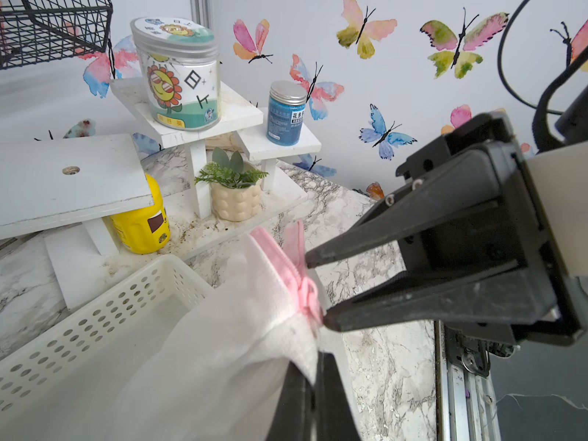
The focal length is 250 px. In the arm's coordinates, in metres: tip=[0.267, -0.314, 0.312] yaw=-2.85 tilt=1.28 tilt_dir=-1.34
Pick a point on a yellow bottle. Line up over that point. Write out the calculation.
Yellow bottle: pixel (140, 225)
Where the gripper would land: (309, 364)
Error right in the picture ≈ -0.218 m
Error up in the picture ≈ 0.234 m
Picture right, in the arm's axes = (cos(yaw), sin(yaw)) = (cos(-2.85), sin(-2.85)) = (-0.958, -0.287)
Picture up, in the arm's axes = (-sin(yaw), cos(yaw)) = (0.287, -0.958)
Move = error right × picture right + error up × picture up = -0.218 × (-0.958, -0.287) + 0.234 × (0.287, -0.958) = (0.276, -0.162) m
New position = tip + move = (0.267, -0.314) + (0.276, -0.162) = (0.543, -0.476) m
Length of the move = √(0.276² + (-0.162)²) = 0.320 m
Lined up already (within 0.02 m)? 0.320 ≥ 0.02, so no
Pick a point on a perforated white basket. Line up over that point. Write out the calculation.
Perforated white basket: pixel (45, 394)
Where the gripper would land: (309, 364)
Error right in the picture ≈ -0.257 m
Error up in the picture ≈ 0.047 m, ignoring height (the point only appears below the landing spot because of the viewpoint)
Picture right, in the arm's axes = (cos(yaw), sin(yaw)) = (cos(-2.85), sin(-2.85)) = (-0.958, -0.287)
Picture up, in the arm's axes = (-sin(yaw), cos(yaw)) = (0.287, -0.958)
Move = error right × picture right + error up × picture up = -0.257 × (-0.958, -0.287) + 0.047 × (0.287, -0.958) = (0.260, 0.029) m
New position = tip + move = (0.267, -0.314) + (0.260, 0.029) = (0.527, -0.285) m
Length of the move = √(0.260² + 0.029²) = 0.262 m
Lined up already (within 0.02 m)? 0.262 ≥ 0.02, so no
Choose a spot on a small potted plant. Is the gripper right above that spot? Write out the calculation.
Small potted plant: pixel (230, 175)
Where the gripper would land: (309, 364)
Error right in the picture ≈ -0.108 m
Error up in the picture ≈ 0.338 m
Picture right, in the arm's axes = (cos(yaw), sin(yaw)) = (cos(-2.85), sin(-2.85)) = (-0.958, -0.287)
Picture up, in the arm's axes = (-sin(yaw), cos(yaw)) = (0.287, -0.958)
Move = error right × picture right + error up × picture up = -0.108 × (-0.958, -0.287) + 0.338 × (0.287, -0.958) = (0.200, -0.293) m
New position = tip + move = (0.267, -0.314) + (0.200, -0.293) = (0.467, -0.607) m
Length of the move = √(0.200² + (-0.293)²) = 0.355 m
Lined up (within 0.02 m)? 0.355 ≥ 0.02, so no
